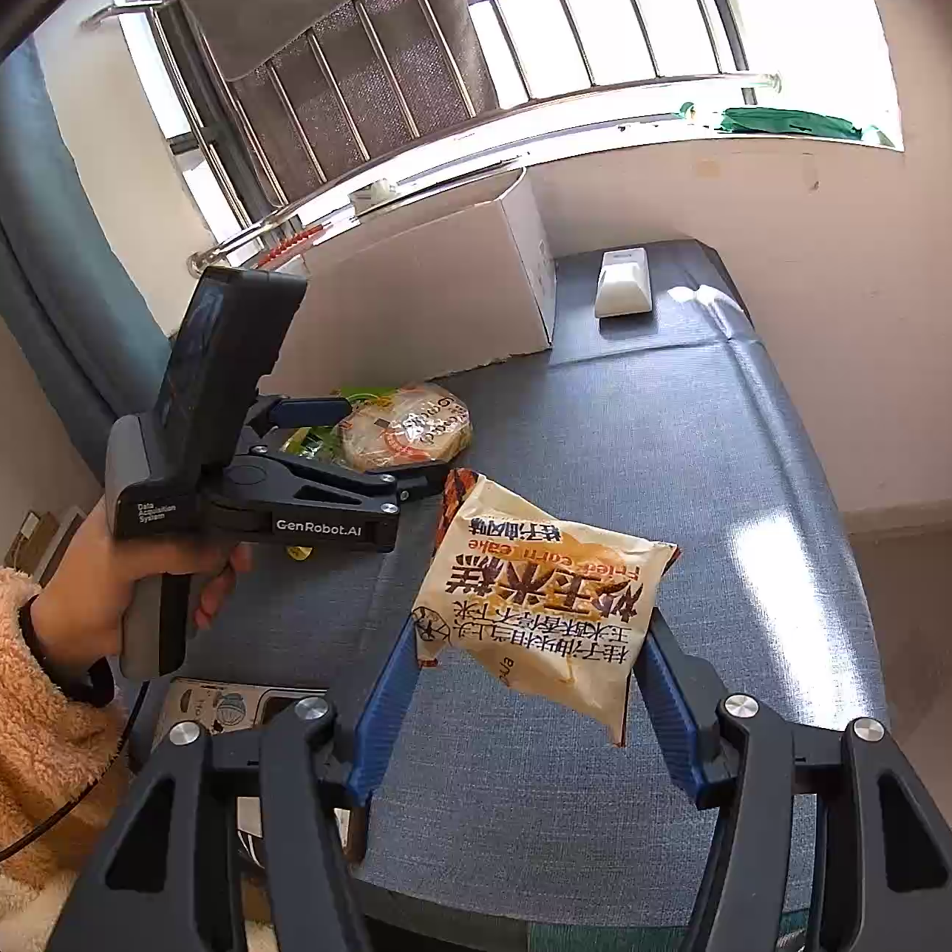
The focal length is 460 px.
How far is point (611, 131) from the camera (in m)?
0.618
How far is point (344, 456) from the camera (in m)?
0.259
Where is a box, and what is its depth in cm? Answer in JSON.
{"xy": [442, 282], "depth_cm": 28.6}
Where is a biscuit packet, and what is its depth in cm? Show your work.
Location: (545, 599)
Edges: (508, 686), (568, 522)
Apparent span = sqrt((568 - 508)^2 + (686 - 522)^2) = 175 px
Physical span: about 4.4 cm
Distance = focal length * physical span / apparent span = 460 * 4.4 / 175 = 11.6 cm
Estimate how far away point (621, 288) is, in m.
0.316
